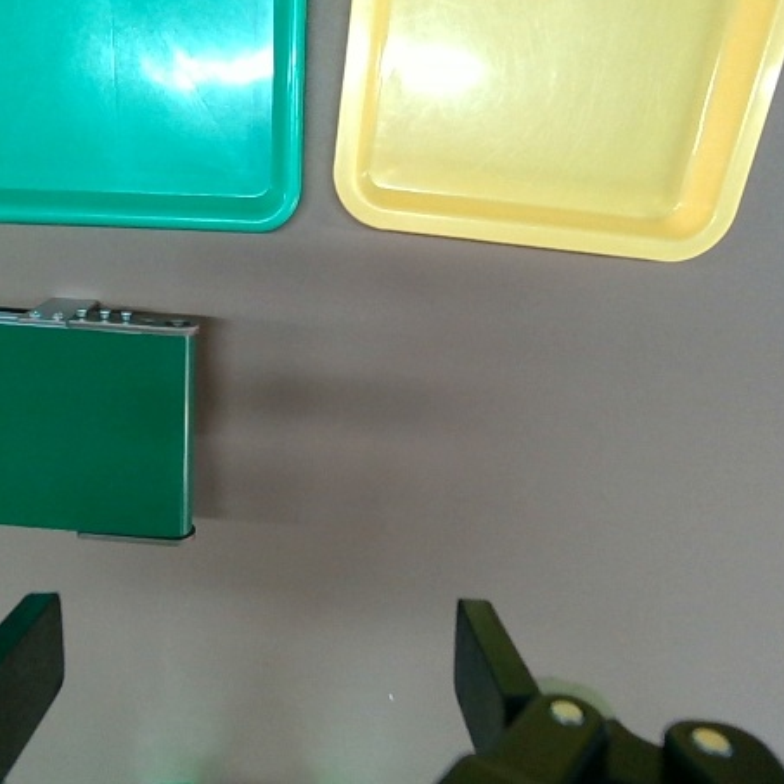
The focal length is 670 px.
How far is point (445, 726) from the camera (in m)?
0.612
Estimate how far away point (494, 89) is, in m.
0.437
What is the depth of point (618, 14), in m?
0.420
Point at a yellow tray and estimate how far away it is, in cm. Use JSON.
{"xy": [563, 92], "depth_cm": 43.6}
